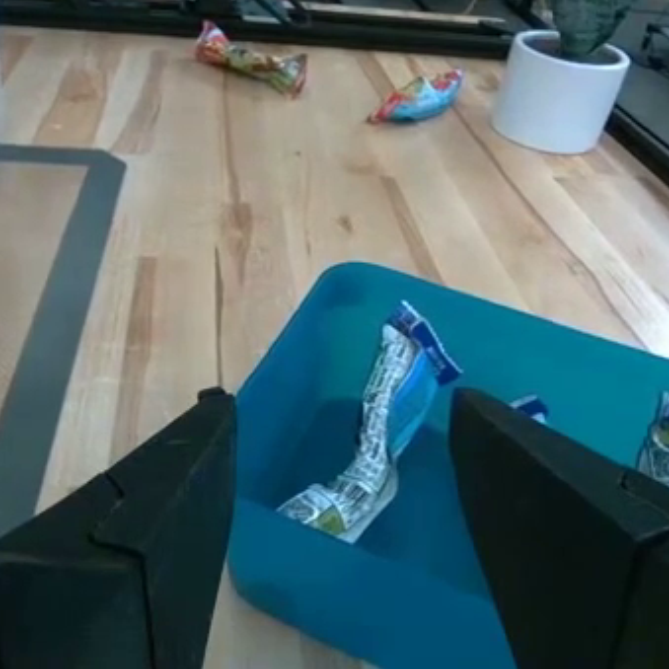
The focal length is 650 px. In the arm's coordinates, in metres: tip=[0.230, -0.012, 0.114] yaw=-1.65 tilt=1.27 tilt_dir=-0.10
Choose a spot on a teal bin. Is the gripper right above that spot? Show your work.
Teal bin: pixel (385, 594)
Where the gripper would land: below the image
Error right in the image ~ 0.020 m
Error up in the image ~ 0.017 m
Image right, in the arm's axes = (cos(yaw), sin(yaw)) = (cos(-1.65), sin(-1.65)) = (-0.079, -0.997)
Image up, in the arm's axes = (-sin(yaw), cos(yaw)) = (0.997, -0.079)
Move = error right * image right + error up * image up = 0.020 * (-0.079, -0.997) + 0.017 * (0.997, -0.079) = (0.015, -0.021) m
Target = tip + move = (0.230, -0.012) + (0.015, -0.021) = (0.245, -0.033) m
Distance to move = sqrt(0.015**2 + (-0.021)**2) = 0.026 m
Lined up (within 0.02 m)? 0.026 >= 0.02, so no
